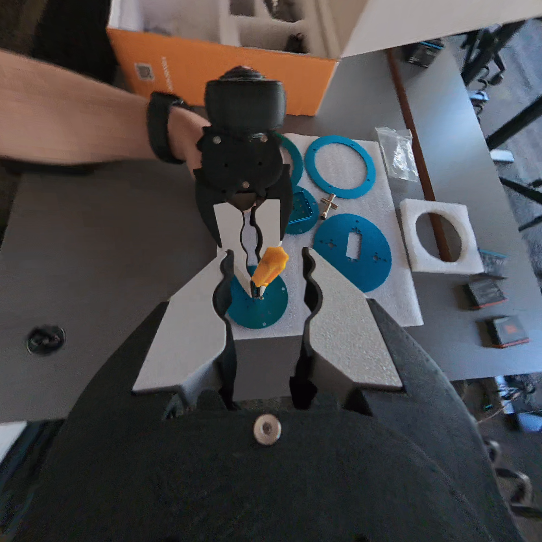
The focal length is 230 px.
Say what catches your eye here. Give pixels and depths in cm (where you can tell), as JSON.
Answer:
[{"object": "disc", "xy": [264, 310], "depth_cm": 27.9}, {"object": "blue ring", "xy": [340, 167]}, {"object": "plastic bag", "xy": [399, 152], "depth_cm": 38.8}, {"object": "blue oval plate", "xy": [354, 252], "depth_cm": 33.0}, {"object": "screwdriver", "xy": [270, 266], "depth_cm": 15.4}, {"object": "cross-shaped metal wrench", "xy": [328, 202], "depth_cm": 33.5}]

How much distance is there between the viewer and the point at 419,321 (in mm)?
317

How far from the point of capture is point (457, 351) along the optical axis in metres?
0.318

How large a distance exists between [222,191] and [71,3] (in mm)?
441

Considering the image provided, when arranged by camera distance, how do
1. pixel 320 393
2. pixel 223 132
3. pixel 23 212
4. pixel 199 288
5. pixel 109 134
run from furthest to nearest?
pixel 23 212 → pixel 109 134 → pixel 223 132 → pixel 199 288 → pixel 320 393

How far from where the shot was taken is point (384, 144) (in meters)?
0.394

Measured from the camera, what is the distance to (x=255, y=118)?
0.125 metres

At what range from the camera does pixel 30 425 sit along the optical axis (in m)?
0.320

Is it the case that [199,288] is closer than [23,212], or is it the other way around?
[199,288]

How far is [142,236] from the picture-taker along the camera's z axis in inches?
11.25

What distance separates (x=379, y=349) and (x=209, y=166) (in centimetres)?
19.1

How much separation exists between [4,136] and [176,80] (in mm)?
207

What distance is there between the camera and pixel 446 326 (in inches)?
12.81

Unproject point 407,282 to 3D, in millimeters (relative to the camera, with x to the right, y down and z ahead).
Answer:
(198, 17, 330)

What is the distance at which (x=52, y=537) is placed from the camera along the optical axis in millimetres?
37

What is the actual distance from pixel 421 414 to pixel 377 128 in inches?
18.70

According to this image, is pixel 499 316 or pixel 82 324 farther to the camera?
pixel 499 316

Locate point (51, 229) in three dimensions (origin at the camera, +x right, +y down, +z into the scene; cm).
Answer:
(-26.1, -4.9, 27.0)
